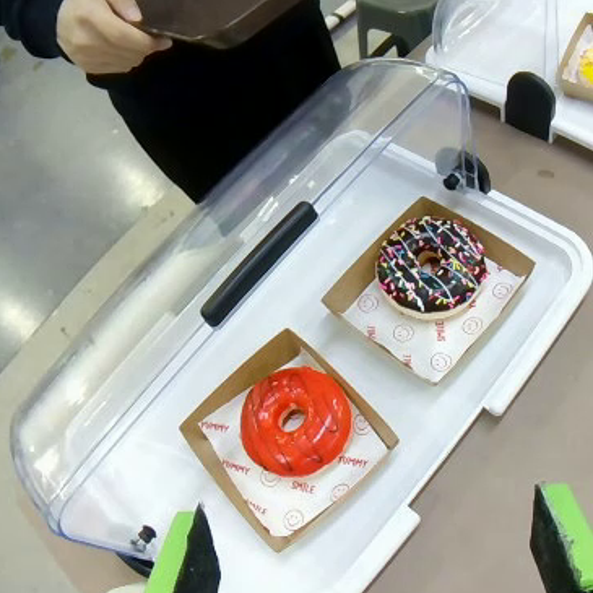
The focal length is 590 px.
Question: Width across the red-glazed donut, please.
Answer: 9.0 cm

Question: Give the depth of the brown paper box @ (285, 346) relative to the camera.
Answer: 50.1 cm

Question: the depth at the red-glazed donut?
Answer: 46.6 cm

Question: how far apart the brown paper box @ (285, 346) and the red-glazed donut @ (296, 390)
Answer: 5.0 cm

